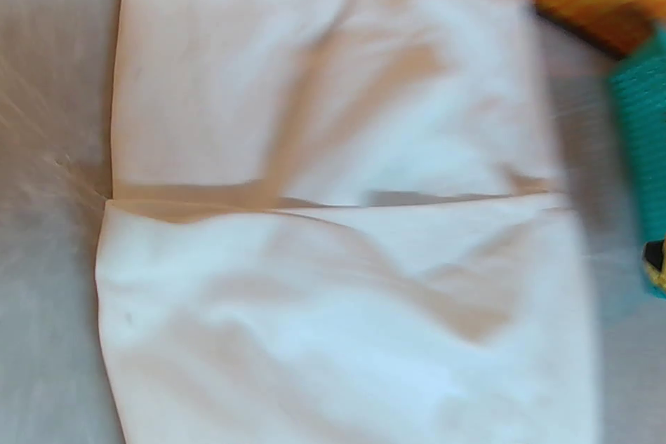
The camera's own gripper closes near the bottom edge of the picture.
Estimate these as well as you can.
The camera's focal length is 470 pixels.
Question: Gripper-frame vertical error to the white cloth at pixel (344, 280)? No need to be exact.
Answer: Down: 2 inches.

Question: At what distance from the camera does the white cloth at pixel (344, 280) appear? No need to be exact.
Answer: Roughly 9 inches.

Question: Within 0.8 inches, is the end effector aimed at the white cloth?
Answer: No

